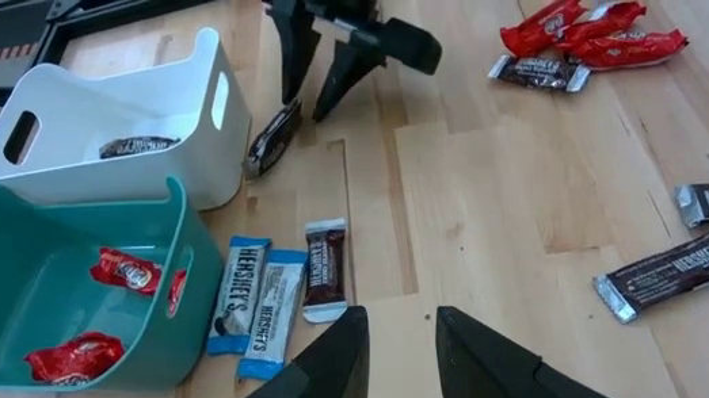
Query: To bring the dark wrapper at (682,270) to the middle of the view, should the image content be dragged right or left?
A) left
B) right
Result: A) left
Query: If you counted objects on each side of the photo's vertical midline, which side's count, left or right, would leave out the dark wrapper?
A) left
B) right
Result: A) left
